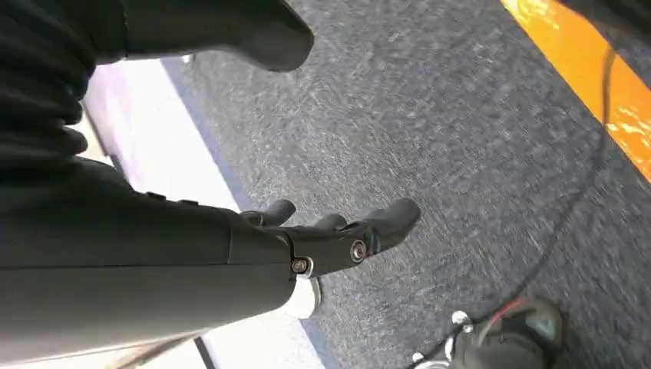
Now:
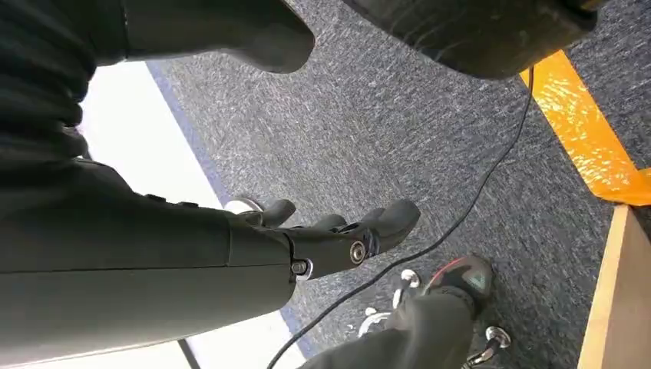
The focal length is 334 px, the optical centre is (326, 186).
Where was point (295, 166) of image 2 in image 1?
[331, 202]
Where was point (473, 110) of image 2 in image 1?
[525, 137]
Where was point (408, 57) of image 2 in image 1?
[448, 86]
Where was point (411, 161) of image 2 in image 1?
[457, 194]
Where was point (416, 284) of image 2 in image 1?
[470, 328]
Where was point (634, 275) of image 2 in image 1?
out of view
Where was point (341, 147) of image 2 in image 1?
[380, 181]
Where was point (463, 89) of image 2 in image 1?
[513, 116]
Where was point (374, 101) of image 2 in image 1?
[414, 133]
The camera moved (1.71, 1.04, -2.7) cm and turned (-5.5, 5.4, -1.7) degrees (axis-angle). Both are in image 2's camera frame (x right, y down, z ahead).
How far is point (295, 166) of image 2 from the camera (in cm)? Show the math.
Same point in image 1: (331, 202)
Lens distortion: small
Without the rotation = (331, 202) rotated by (5.5, -5.4, 1.7) degrees = (299, 170)
Shift in x = 299 - 295 = 4 px, too small to triangulate
Depth ~ 97.0 cm
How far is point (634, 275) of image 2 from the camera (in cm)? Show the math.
Same point in image 1: out of view, so can't triangulate
Depth ~ 37.7 cm
